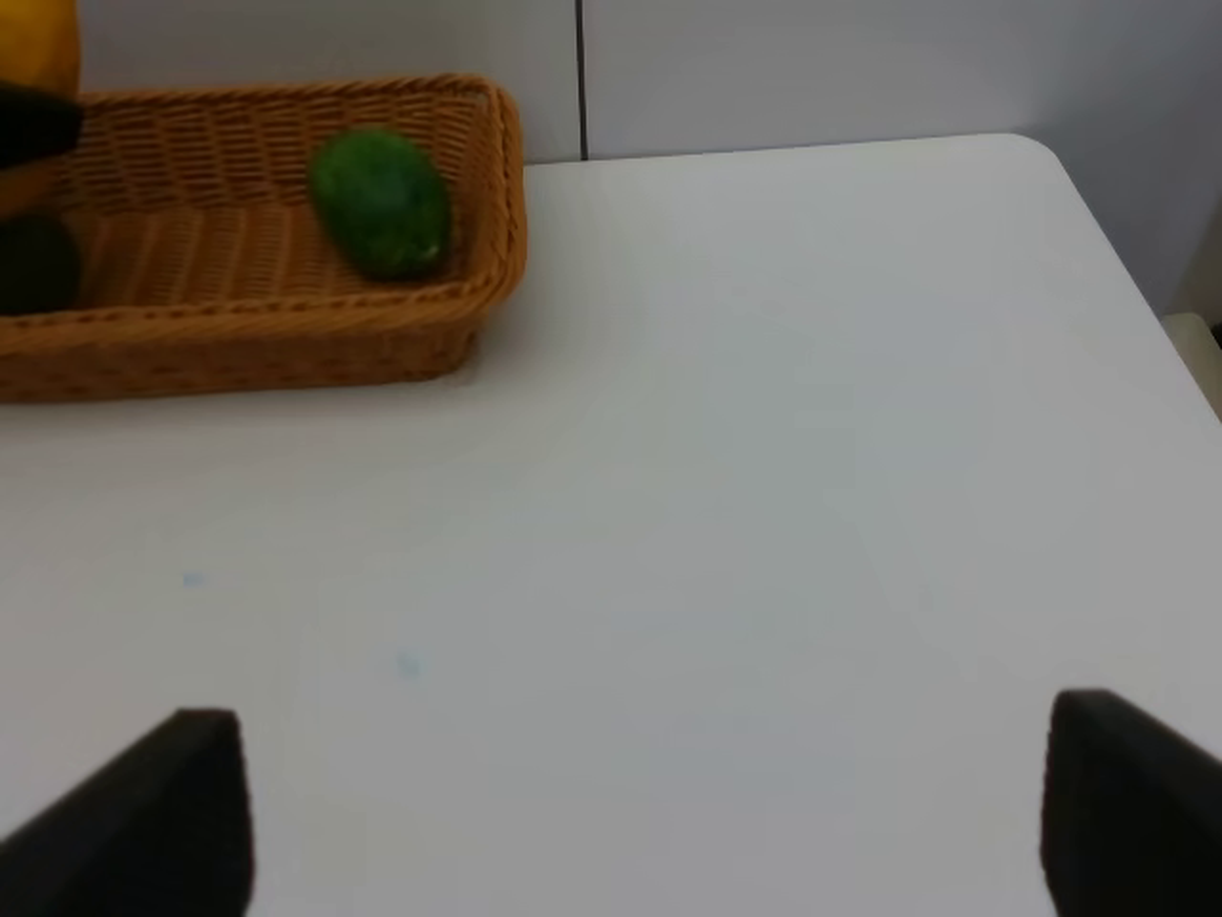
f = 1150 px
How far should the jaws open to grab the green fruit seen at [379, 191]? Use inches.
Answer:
2.5
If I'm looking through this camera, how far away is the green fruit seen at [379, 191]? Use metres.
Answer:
0.558
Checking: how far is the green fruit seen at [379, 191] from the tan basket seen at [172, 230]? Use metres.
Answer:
0.138
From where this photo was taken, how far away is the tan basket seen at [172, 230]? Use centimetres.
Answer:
62.2
